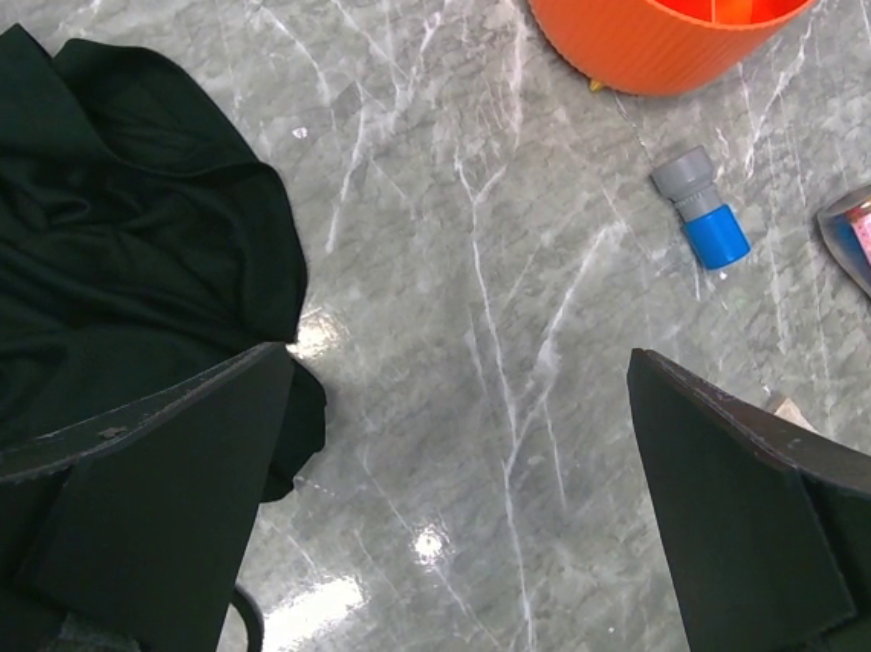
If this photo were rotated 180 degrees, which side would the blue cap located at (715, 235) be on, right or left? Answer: left
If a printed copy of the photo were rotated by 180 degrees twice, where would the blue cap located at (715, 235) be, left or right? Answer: right
